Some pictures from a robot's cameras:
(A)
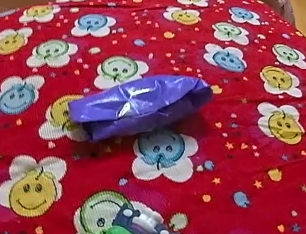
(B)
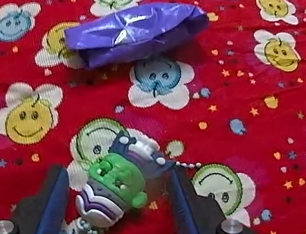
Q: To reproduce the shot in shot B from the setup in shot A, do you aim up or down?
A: down
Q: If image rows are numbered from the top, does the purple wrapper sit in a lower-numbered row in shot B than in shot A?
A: yes
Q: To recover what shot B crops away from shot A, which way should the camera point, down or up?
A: up
